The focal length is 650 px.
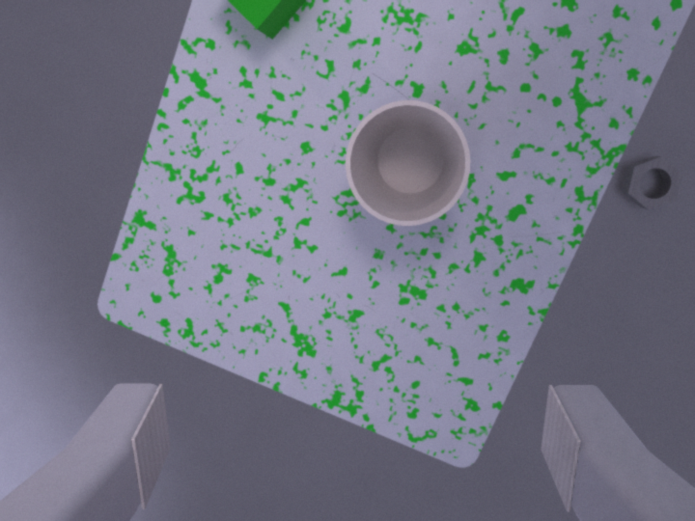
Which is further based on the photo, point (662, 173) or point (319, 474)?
point (319, 474)

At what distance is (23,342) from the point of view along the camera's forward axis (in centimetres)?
54.7

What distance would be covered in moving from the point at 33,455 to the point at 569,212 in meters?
0.49

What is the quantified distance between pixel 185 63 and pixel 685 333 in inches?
16.60

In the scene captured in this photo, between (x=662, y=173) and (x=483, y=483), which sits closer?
(x=662, y=173)

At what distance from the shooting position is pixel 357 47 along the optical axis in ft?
1.55

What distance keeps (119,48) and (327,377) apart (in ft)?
0.98

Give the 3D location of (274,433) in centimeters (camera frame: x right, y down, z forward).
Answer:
(-6.0, 14.2, 53.4)

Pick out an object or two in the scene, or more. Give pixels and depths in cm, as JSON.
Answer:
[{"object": "cup", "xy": [407, 162], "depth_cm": 47.8}]

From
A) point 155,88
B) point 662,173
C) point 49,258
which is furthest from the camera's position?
point 49,258

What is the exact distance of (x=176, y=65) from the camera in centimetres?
49.0

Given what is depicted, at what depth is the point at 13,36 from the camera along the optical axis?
19.73 inches

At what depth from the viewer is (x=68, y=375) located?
0.55m

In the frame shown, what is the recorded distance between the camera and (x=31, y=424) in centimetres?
56.0

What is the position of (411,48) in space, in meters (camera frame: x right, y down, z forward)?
(0.046, -0.152, 0.467)

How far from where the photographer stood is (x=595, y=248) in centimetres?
47.7

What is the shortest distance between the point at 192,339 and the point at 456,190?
0.826ft

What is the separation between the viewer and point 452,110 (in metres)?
0.47
